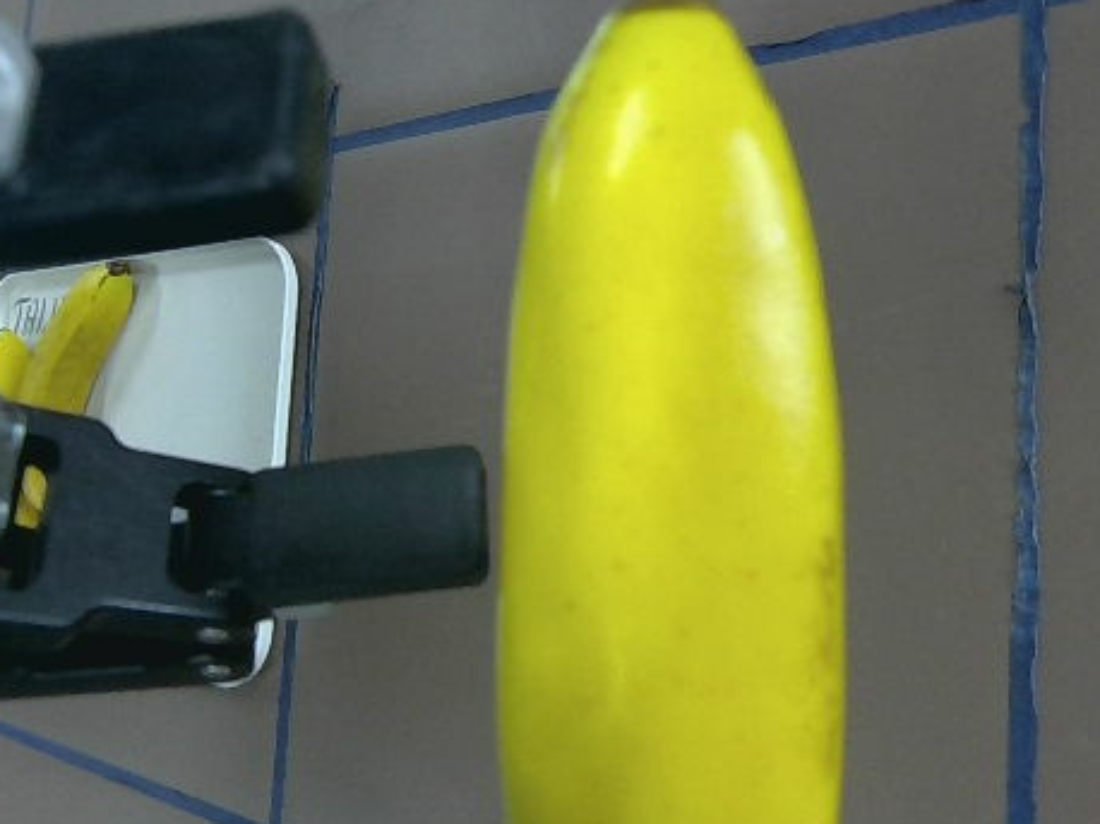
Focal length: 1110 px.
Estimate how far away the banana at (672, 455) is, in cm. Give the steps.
Real size ≈ 4.0 cm
Edges: (505, 455), (841, 455)
Size in pixels = 841 - 505 = 336 px
Depth = focal length · real size / size in pixels = 1110 · 4.0 / 336 = 13.2 cm
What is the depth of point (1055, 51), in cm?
40.5
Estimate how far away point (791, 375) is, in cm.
12.7
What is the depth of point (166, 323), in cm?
74.7
